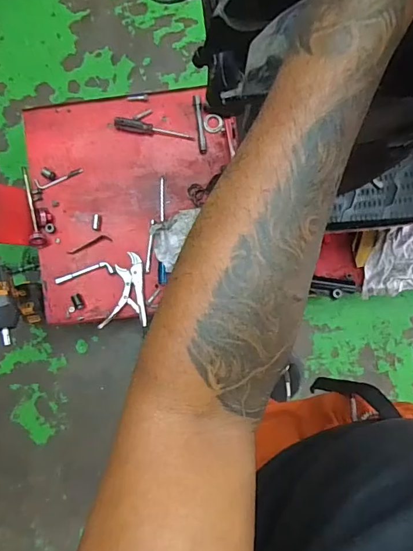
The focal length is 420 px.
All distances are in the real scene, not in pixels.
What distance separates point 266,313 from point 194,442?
75mm

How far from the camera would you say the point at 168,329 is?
0.713 ft

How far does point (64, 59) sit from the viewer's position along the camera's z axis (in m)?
1.365

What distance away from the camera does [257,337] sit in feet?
0.717

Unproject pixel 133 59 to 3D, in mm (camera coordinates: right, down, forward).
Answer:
(-223, -655, 1357)

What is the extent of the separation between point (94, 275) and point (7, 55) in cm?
76.3

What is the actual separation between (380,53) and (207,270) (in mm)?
145

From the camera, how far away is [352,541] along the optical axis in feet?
0.788

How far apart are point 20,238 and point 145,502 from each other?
107.1 cm

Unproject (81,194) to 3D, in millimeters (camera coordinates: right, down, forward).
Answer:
(-340, -215, 1163)

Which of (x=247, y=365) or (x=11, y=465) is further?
(x=11, y=465)

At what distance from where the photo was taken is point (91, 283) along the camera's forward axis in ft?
3.770

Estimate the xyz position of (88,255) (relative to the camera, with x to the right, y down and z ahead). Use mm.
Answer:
(-322, -51, 1150)

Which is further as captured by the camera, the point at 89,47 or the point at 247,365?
the point at 89,47

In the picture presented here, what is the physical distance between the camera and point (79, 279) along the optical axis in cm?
114.3

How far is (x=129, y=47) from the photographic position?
1.363 metres

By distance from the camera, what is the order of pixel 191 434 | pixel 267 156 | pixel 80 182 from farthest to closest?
pixel 80 182, pixel 267 156, pixel 191 434

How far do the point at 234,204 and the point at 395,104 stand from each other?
306 millimetres

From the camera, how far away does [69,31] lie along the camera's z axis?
136.7cm

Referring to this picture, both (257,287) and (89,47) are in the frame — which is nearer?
(257,287)

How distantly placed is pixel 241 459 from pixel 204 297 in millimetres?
85

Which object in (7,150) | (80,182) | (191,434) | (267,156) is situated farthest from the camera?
(7,150)

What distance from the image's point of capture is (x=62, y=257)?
1147 millimetres
